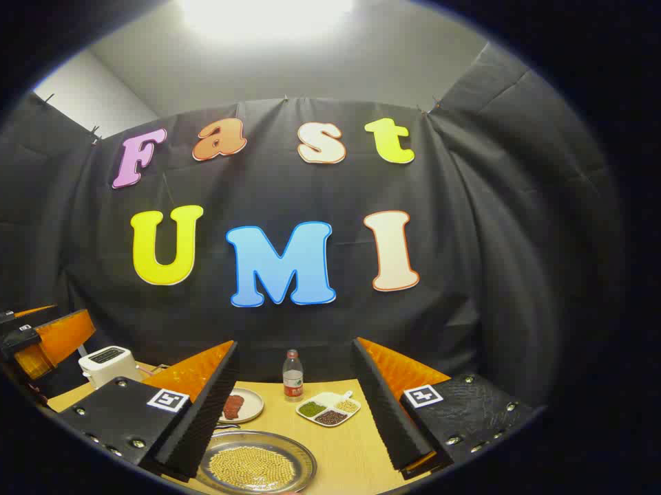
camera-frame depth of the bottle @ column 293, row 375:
21.0 inches
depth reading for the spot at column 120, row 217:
22.7 inches
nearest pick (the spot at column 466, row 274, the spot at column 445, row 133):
The spot at column 466, row 274
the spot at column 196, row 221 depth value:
26.5 inches
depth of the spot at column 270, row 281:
27.3 inches
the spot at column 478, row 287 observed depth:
29.7 inches
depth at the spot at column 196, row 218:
26.1 inches
